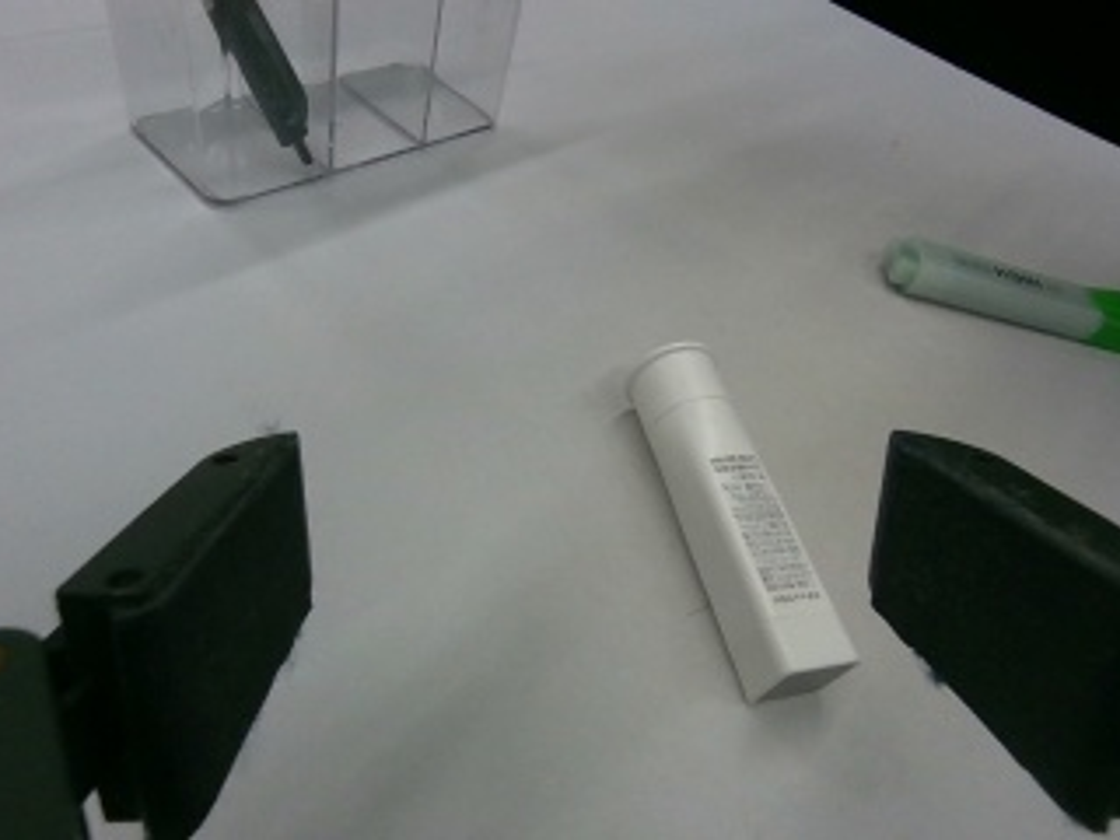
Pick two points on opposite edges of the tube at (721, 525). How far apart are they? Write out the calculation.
Physical span ≈ 2.6 cm
Opposite edges: (682, 545), (780, 497)
Apparent span = √((780 − 682)² + (545 − 497)²) = 109 px
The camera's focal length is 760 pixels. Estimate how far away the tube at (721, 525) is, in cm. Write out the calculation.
Depth = focal length × physical span / apparent span = 760 × 2.6 / 109 = 18.1 cm
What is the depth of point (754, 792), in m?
0.154
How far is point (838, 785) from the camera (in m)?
0.159
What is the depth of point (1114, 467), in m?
0.251
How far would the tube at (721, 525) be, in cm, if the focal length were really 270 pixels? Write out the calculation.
Depth = focal length × physical span / apparent span = 270 × 2.6 / 109 = 6.4 cm
